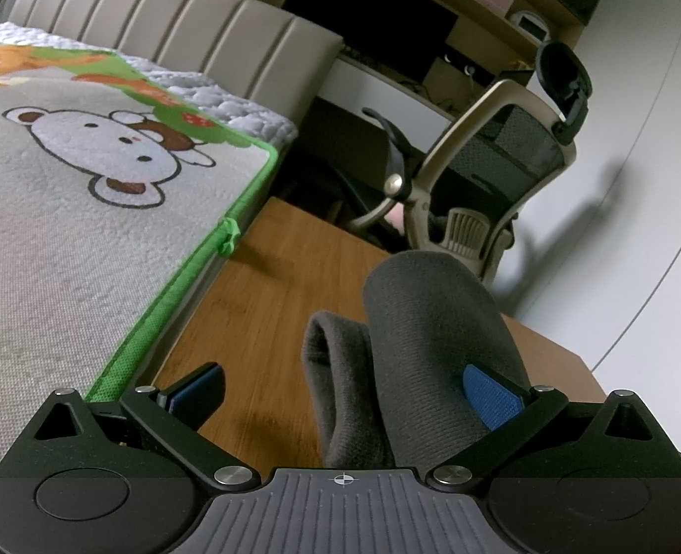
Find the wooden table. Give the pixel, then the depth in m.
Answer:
[261,307], 0.230 m

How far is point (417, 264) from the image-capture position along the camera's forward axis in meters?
0.184

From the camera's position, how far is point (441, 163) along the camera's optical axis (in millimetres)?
816

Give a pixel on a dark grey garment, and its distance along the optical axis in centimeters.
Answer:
(420,346), 15.4 centimeters

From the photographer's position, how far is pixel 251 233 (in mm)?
306

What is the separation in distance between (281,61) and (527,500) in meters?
1.247

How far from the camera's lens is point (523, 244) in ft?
4.290

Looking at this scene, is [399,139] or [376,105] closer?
[399,139]

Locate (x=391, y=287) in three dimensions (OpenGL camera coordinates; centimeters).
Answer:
(2.4, -0.5, -17.5)

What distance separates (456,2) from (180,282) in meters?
1.790

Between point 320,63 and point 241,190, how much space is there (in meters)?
0.927

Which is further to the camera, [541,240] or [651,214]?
[541,240]

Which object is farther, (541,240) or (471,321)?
(541,240)

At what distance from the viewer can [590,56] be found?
118.0 centimetres

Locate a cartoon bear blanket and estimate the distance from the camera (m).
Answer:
[67, 187], 0.201 m

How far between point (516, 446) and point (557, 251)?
49.74 inches

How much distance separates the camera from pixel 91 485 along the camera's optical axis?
1.92 inches

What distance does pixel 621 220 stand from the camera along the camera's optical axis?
872 millimetres

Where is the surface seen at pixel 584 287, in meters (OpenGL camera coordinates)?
(0.731, -0.031, -0.941)

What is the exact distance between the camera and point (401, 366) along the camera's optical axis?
150 mm
